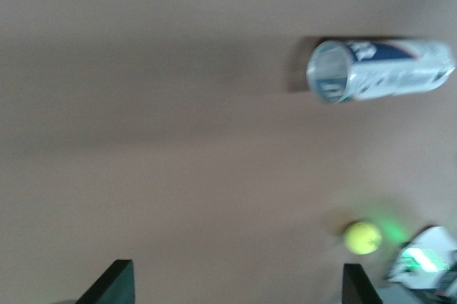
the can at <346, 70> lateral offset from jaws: 4 in right
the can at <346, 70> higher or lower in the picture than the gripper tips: higher
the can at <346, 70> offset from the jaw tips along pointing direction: 10 in
